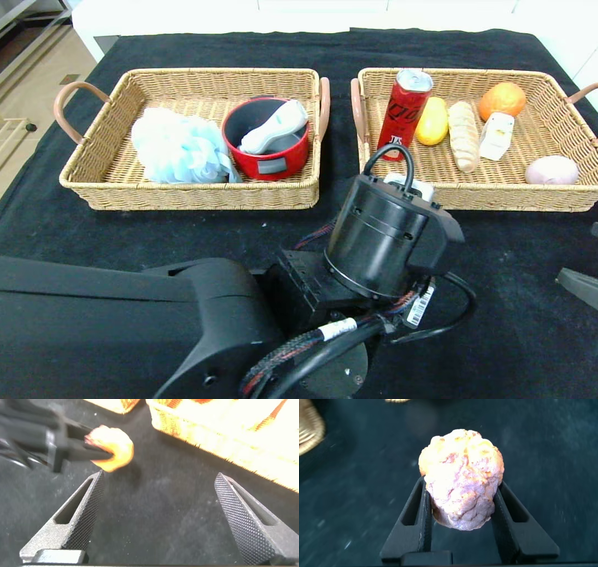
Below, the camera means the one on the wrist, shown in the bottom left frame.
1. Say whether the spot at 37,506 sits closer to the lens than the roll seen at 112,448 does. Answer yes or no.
no
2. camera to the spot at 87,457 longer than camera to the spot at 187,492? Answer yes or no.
no
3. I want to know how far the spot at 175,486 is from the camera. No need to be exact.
~29 centimetres
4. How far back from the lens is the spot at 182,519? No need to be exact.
~26 centimetres
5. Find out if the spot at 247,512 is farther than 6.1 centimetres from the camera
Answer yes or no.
yes
